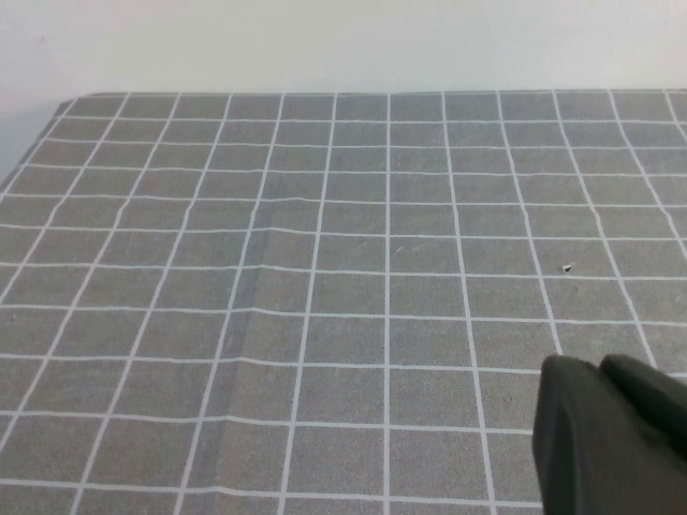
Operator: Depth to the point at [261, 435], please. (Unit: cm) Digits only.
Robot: 34.1
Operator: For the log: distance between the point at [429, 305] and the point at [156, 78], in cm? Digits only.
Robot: 35.9
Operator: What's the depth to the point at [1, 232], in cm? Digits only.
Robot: 47.2
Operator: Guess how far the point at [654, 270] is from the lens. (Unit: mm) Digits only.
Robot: 433
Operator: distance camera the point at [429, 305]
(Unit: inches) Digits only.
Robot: 16.2
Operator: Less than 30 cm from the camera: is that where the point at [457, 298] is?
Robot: nope
